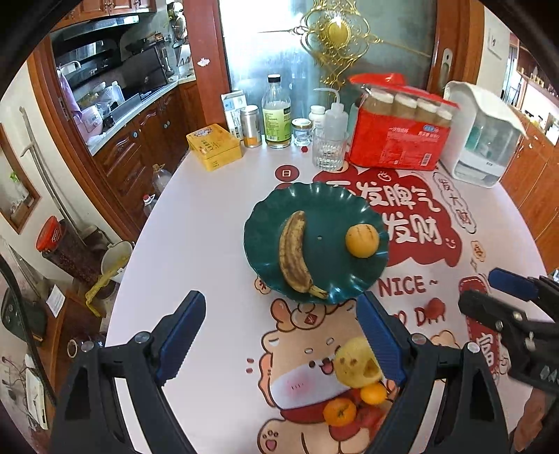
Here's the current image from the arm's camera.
Tell me the distance from the viewpoint to the point at (108, 295).
1. 57.9 cm
2. 100.5 cm
2. 100.5 cm
Tell me the distance from the viewpoint to the point at (115, 292).
1. 103.0 cm
2. 203.0 cm
3. 52.3 cm
1. 103.0 cm
Tell me the distance from the viewpoint to the point at (174, 126).
1. 101.0 cm
2. 156.7 cm
3. 65.1 cm
2. 156.7 cm
Tell me the distance from the viewpoint to the point at (381, 276).
1. 31.8 cm
2. 59.4 cm
1. 31.8 cm
